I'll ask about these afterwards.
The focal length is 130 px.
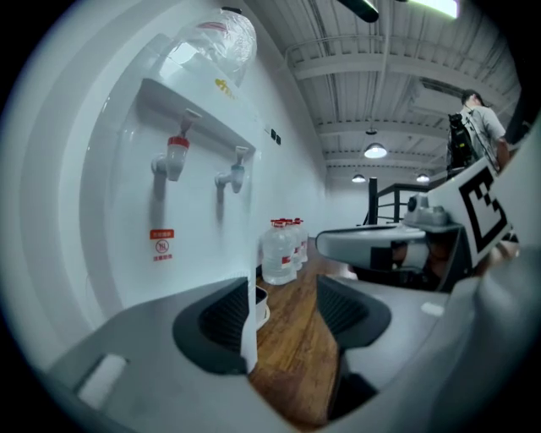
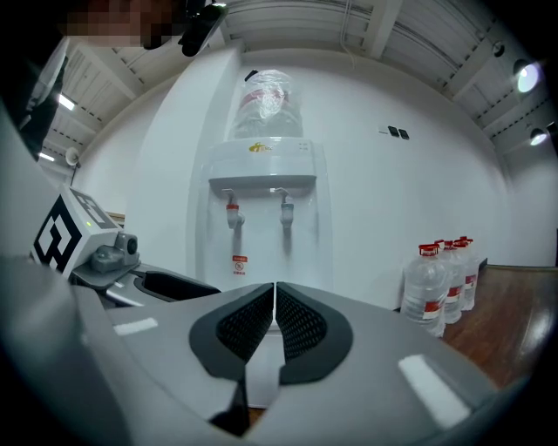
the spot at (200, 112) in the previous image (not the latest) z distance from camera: 138 millimeters
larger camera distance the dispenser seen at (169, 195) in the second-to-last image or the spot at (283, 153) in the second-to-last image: The spot at (283, 153) in the second-to-last image
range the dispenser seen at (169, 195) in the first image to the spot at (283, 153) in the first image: 1394 millimeters
